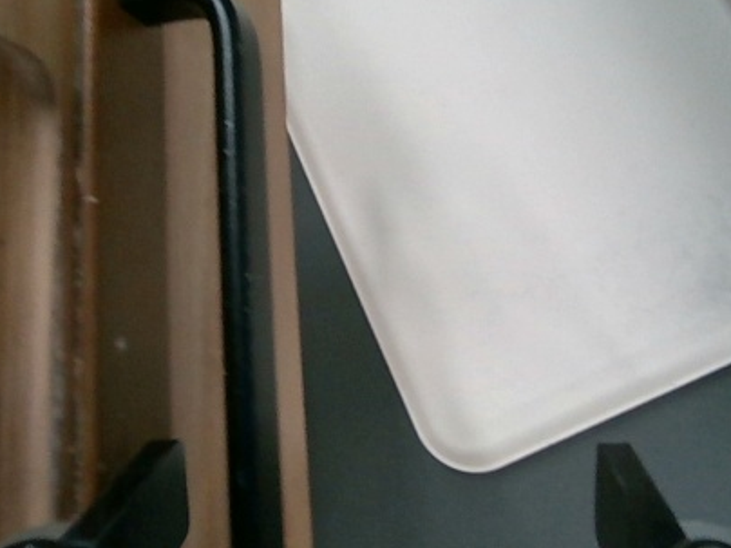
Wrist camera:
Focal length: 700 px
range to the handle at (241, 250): 15.1 cm
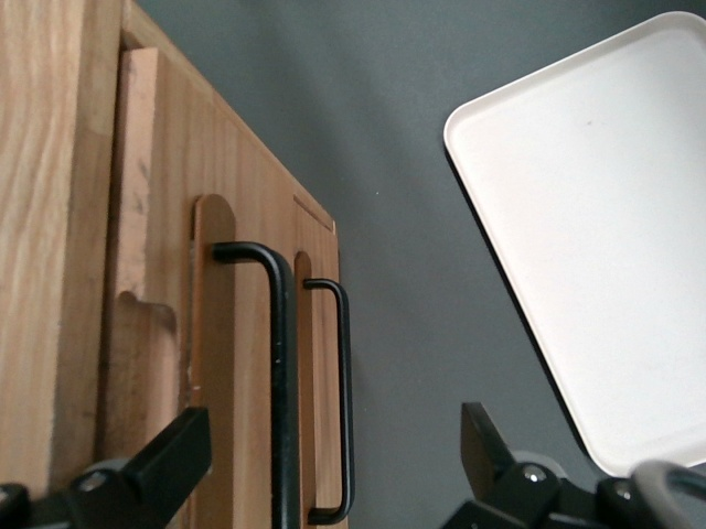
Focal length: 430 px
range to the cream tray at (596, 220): 40.4 cm
